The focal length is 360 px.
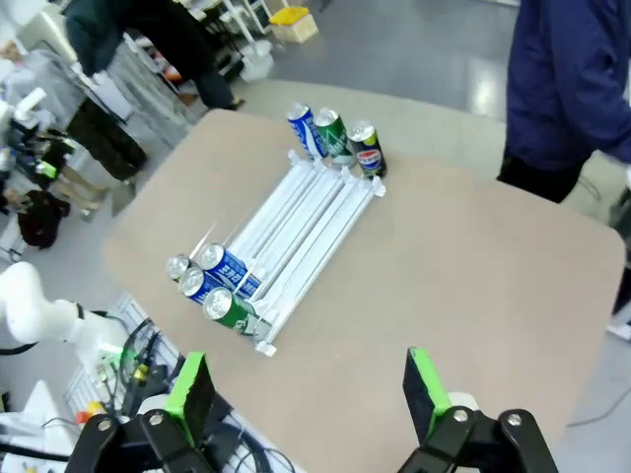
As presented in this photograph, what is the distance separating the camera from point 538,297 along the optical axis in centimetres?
47.9

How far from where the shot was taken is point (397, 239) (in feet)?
2.027

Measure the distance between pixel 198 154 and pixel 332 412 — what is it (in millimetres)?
795

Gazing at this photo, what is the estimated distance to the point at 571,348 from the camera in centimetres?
42.2

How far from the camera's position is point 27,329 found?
23.85 inches

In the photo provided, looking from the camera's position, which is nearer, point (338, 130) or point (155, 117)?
point (338, 130)

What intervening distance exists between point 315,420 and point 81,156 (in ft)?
14.313

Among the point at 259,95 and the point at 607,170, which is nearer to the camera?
the point at 607,170

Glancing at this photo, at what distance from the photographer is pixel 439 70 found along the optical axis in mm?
2066

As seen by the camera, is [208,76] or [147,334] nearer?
[147,334]

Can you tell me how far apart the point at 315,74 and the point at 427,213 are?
226.3 centimetres

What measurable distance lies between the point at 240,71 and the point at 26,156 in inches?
104.37

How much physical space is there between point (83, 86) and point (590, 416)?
3542 millimetres

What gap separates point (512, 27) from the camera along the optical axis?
6.749 feet

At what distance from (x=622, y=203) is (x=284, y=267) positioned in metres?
1.536

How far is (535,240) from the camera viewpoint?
1.706 ft

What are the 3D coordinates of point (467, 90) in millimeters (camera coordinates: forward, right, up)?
(1898, 913, 939)

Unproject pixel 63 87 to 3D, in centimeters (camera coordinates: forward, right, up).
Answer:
(188.4, -176.6, 110.6)

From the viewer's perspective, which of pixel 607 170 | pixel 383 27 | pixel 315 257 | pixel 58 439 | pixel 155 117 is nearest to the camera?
pixel 315 257

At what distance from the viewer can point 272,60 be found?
9.312 feet

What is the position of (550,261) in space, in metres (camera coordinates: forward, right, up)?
(0.495, 0.378, -0.026)

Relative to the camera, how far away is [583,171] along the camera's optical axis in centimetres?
140.6

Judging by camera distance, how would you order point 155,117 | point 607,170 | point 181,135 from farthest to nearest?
point 181,135 > point 155,117 > point 607,170
